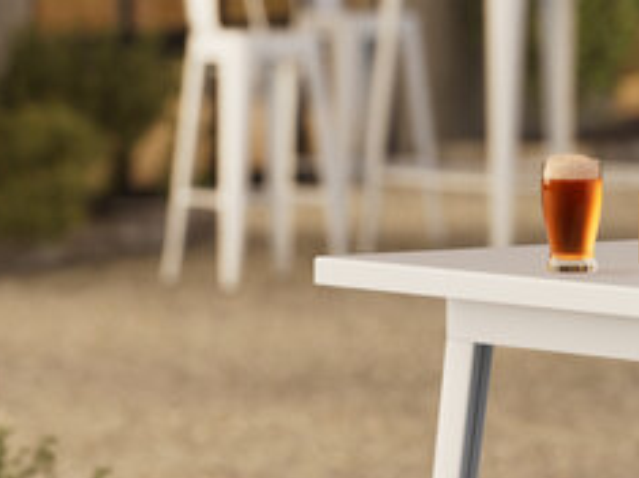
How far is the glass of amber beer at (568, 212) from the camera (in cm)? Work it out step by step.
Edge pixels: (571, 152), (571, 272)
Actual size ≈ 8.6 cm
Size in pixels = 272 - 152 = 120 px
Focal length ≈ 6600 px
Distance from the camera = focal length * actual size / size in pixels = 6600 * 8.6 / 120 = 473.0 cm
